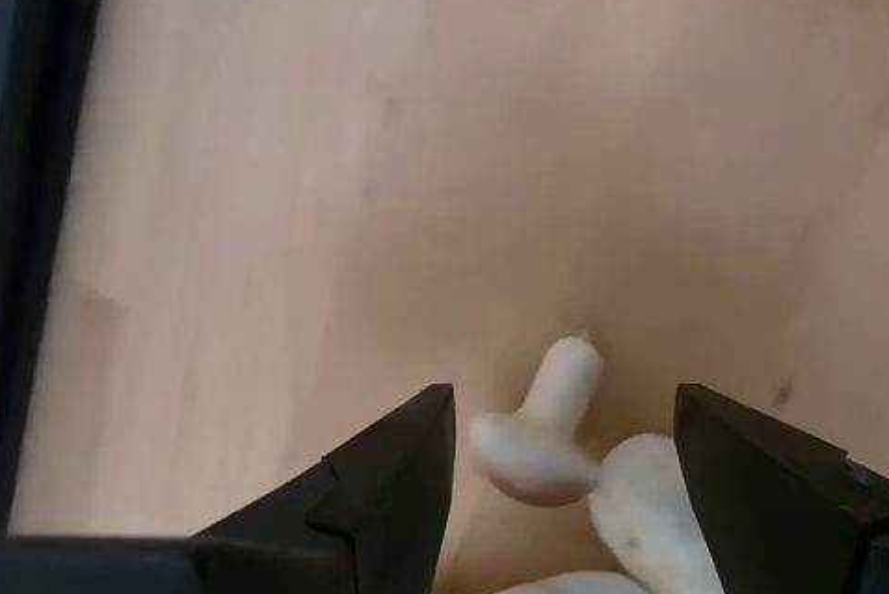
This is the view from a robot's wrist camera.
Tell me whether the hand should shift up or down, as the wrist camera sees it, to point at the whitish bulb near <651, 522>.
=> down
